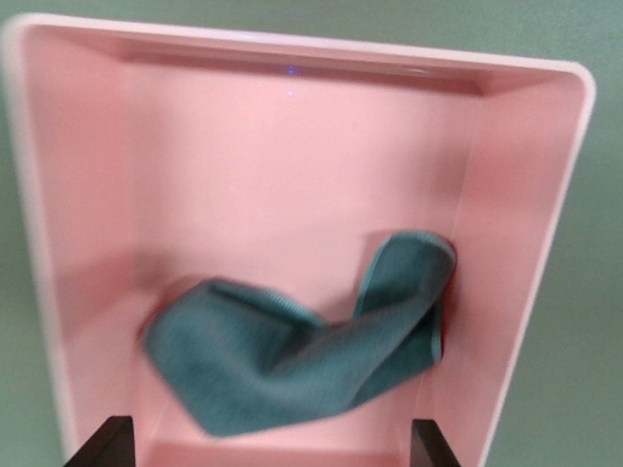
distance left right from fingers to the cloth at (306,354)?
11 mm right.
